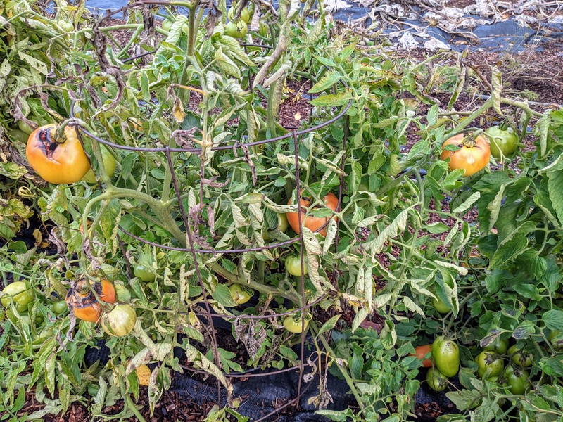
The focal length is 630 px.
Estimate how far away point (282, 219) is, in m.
0.994
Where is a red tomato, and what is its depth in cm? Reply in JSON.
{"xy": [310, 219], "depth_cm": 95.8}
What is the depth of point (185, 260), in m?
0.978
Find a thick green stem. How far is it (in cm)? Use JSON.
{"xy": [338, 366], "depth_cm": 106.7}
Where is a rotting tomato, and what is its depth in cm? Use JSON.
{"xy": [57, 155], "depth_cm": 83.4}
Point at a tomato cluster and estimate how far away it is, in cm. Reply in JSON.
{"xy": [499, 368], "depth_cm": 112.0}
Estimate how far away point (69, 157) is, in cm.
83.8
